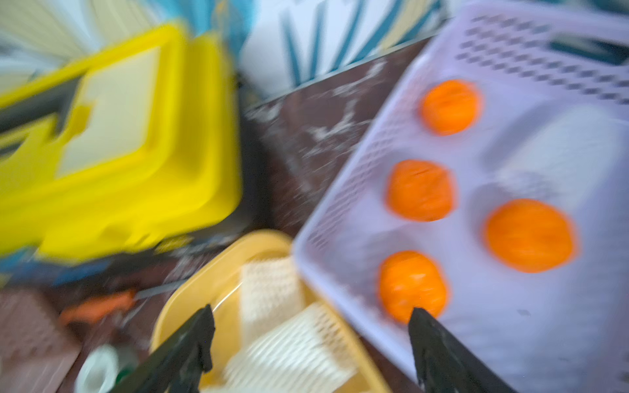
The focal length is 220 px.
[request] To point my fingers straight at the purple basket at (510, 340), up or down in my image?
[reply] down
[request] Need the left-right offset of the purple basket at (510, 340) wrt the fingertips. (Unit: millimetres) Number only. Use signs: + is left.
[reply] -182
